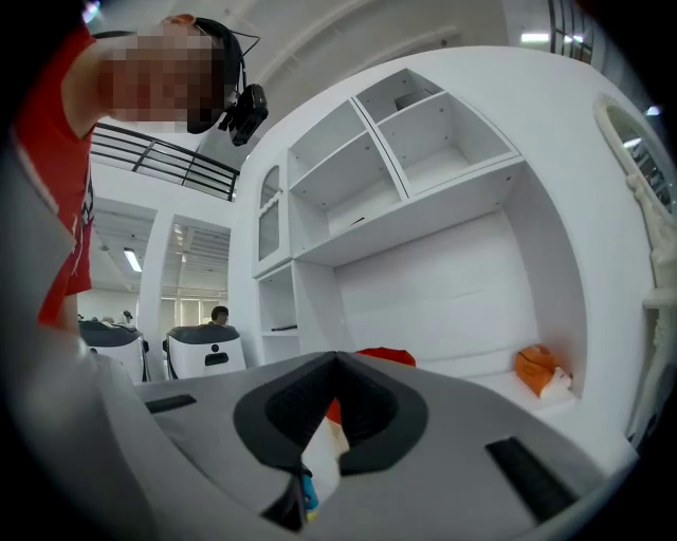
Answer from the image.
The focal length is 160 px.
What is the Euclidean distance between the spot at (x=419, y=205) and the spot at (x=272, y=224)? In cm, please. 56.3
200 cm — is the spot at (x=272, y=224) closer than that to the camera? Return a boolean. true
Please determine how far apart the spot at (x=213, y=144) and the spot at (x=430, y=241) are. In cm, please. 422.0
Estimate the camera's range to the spot at (x=363, y=315). In cm, please. 59.7
What's the range from the camera to the spot at (x=419, y=205)? In cm, please. 32.5
How big is the depth gap between the spot at (x=316, y=267) and the spot at (x=430, y=241)? In cm, please. 12.1
